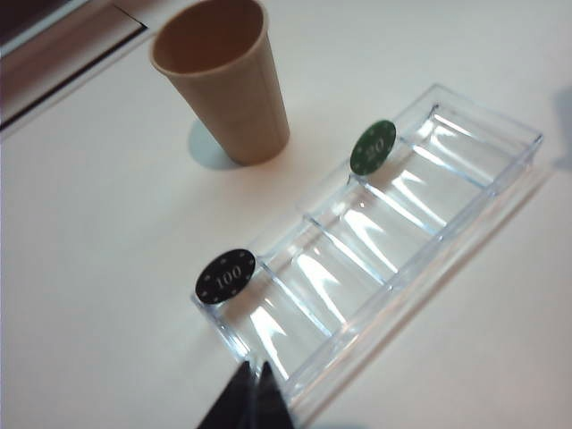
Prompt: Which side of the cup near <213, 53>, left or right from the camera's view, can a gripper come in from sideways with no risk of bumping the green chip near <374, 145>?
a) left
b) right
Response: a

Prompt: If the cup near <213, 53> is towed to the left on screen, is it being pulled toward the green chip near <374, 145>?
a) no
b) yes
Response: a

